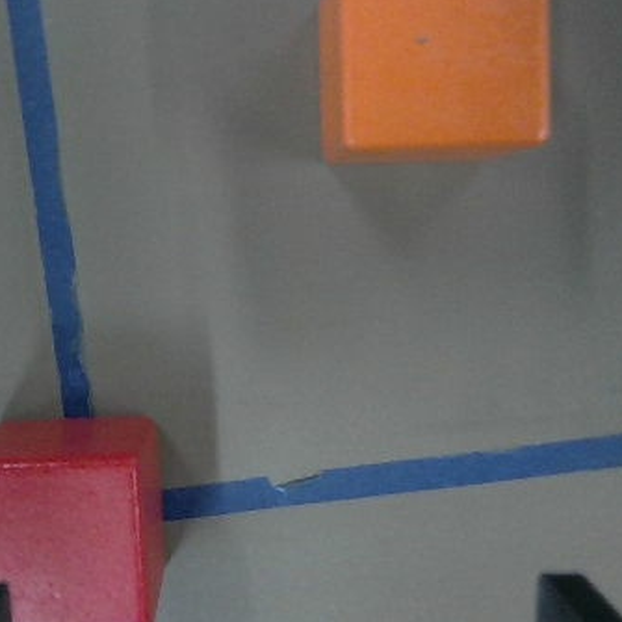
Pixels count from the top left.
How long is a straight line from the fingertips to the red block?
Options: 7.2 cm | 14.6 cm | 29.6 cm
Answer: 7.2 cm
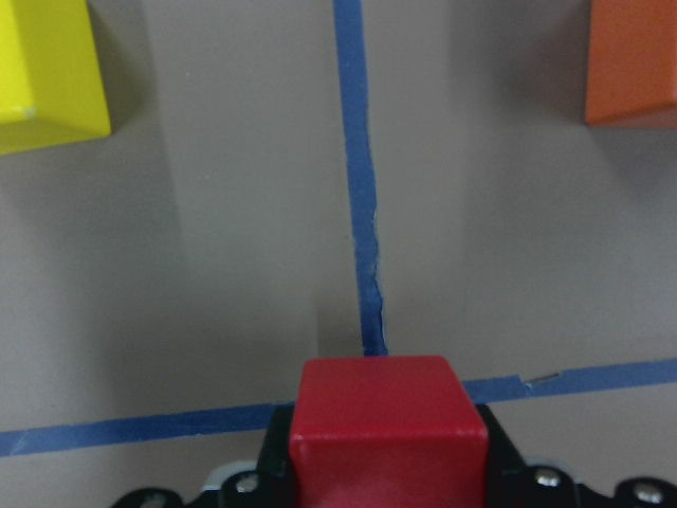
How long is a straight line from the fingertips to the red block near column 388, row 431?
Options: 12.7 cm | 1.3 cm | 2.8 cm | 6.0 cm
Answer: 2.8 cm
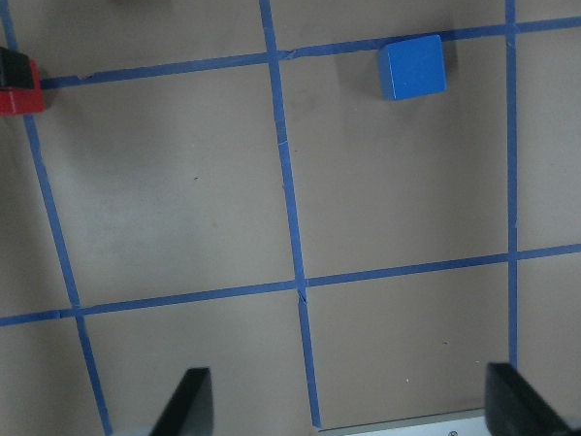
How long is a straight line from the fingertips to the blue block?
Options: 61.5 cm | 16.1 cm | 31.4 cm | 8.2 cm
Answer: 31.4 cm
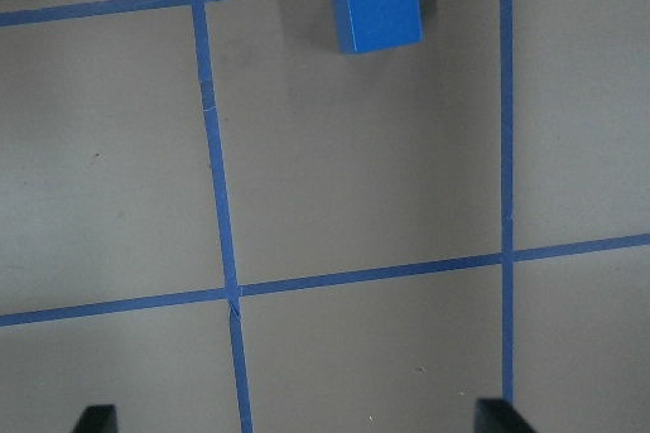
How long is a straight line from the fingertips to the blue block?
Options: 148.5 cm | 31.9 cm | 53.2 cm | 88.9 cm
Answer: 31.9 cm
